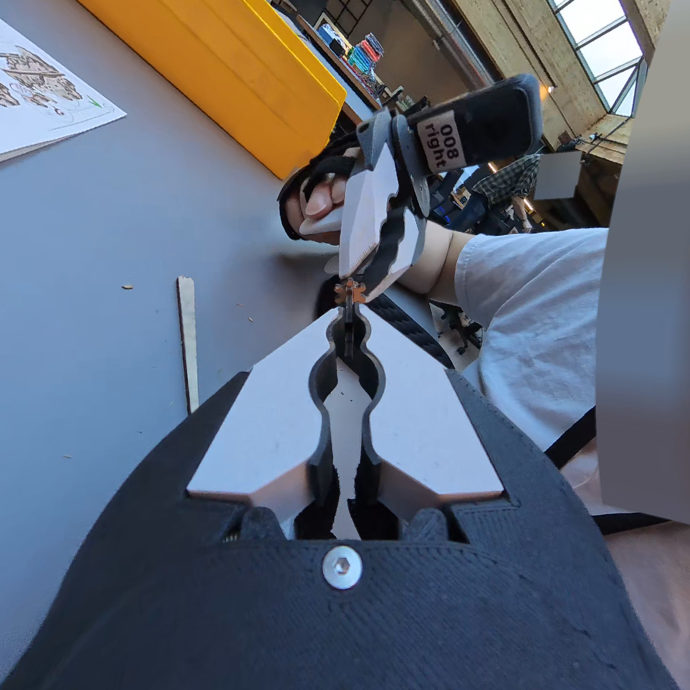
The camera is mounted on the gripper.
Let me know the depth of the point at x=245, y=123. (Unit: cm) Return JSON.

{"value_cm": 34.4}

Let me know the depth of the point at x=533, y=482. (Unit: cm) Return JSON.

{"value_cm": 6.6}

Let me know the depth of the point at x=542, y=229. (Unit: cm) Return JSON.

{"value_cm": 435.1}

